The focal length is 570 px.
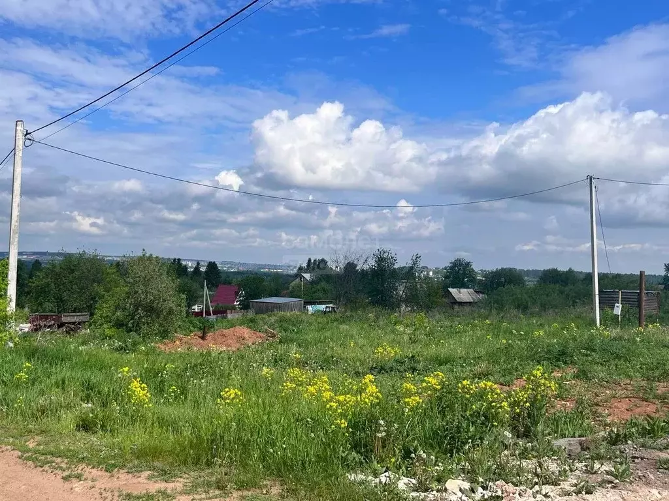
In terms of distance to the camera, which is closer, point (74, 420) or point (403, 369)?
point (74, 420)

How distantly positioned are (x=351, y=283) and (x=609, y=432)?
4536 centimetres

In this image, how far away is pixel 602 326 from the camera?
18.8 meters

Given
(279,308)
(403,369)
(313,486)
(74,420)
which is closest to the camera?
(313,486)

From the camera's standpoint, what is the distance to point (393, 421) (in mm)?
5910

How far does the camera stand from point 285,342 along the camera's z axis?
17.7m

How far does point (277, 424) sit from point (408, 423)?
1.35m

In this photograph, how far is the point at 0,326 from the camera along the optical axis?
1233 centimetres

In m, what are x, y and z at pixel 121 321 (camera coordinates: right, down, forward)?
(-7.59, 2.53, 20.47)

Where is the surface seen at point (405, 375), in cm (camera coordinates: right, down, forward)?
(131, 231, 1059)

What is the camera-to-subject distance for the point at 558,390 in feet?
27.9

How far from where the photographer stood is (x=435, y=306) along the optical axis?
45156 mm

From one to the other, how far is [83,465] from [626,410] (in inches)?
265

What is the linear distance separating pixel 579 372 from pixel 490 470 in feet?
21.2

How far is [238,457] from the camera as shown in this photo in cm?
544

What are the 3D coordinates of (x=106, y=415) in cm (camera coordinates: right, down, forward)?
(-283, 206, 714)

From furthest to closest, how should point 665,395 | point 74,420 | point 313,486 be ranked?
point 665,395, point 74,420, point 313,486

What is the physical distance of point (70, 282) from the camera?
5012 cm

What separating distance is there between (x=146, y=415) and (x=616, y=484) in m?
5.19

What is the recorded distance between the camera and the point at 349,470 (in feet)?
16.8

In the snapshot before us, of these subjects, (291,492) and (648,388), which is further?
(648,388)

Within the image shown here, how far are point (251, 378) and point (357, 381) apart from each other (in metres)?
1.82

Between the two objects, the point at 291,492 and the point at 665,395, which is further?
the point at 665,395
